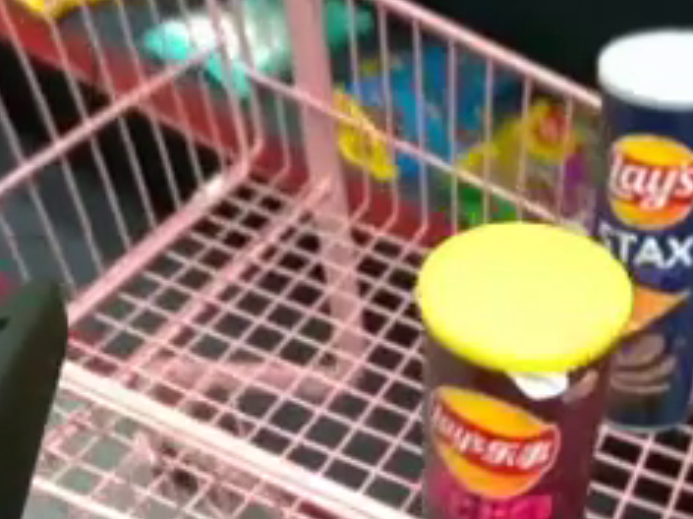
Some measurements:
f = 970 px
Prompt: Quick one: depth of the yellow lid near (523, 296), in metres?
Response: 0.314m

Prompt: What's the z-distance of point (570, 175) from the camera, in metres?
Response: 0.875m

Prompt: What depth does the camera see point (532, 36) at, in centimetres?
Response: 101.8cm

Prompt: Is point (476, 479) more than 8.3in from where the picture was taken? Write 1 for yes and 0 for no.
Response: 1

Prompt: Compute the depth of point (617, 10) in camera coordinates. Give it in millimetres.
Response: 954mm

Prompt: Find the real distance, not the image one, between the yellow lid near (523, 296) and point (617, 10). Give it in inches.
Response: 28.2in

